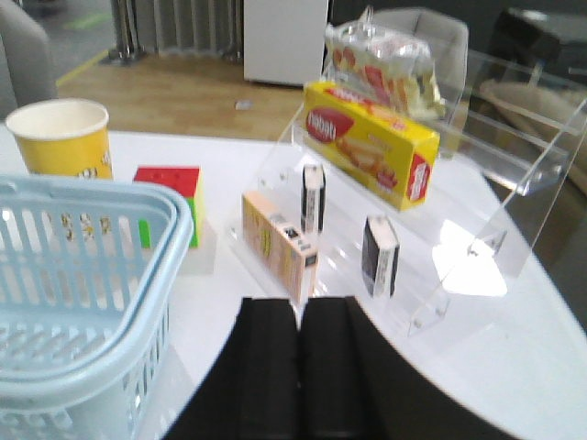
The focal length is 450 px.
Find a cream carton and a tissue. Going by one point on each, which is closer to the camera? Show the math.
Cream carton: at (277, 242), depth ≈ 56.6 cm
Tissue: at (378, 258), depth ≈ 44.8 cm
Comparison: 44.8 < 56.6
Answer: tissue
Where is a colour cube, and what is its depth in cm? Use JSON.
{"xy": [172, 177], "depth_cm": 64.2}
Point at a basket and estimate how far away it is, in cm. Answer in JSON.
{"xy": [83, 303], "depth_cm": 51.0}
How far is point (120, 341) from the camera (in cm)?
28.8
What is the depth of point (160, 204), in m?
0.43
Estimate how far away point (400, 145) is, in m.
0.46
